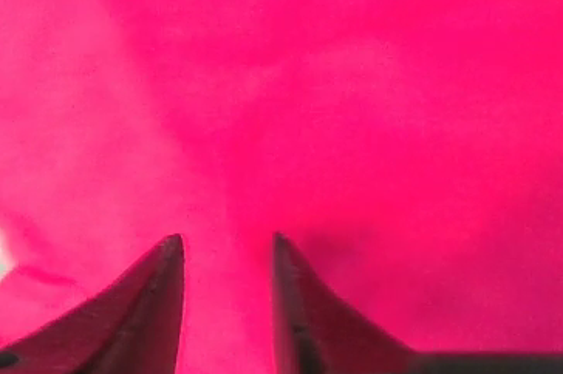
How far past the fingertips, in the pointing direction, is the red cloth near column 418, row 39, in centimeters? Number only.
4.0
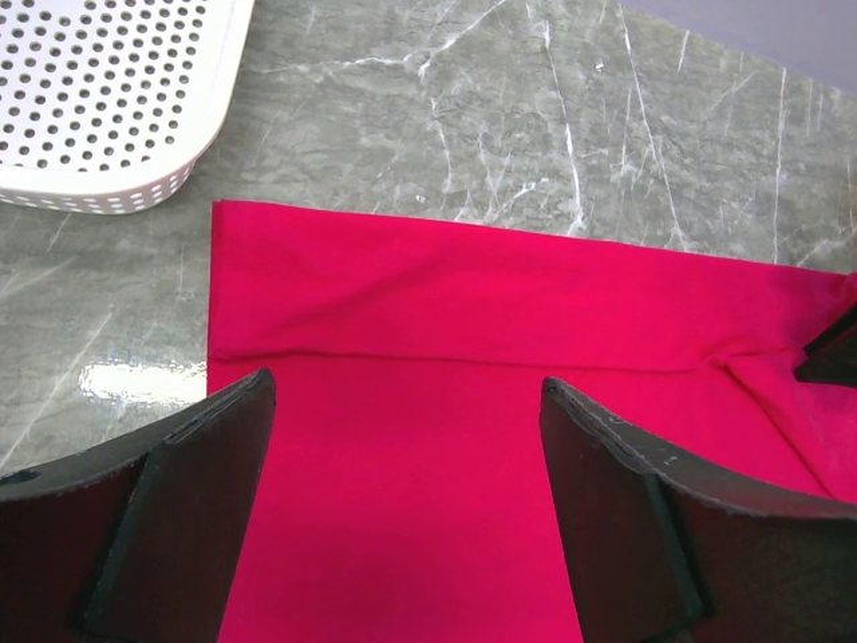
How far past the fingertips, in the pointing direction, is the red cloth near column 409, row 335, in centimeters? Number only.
14.6
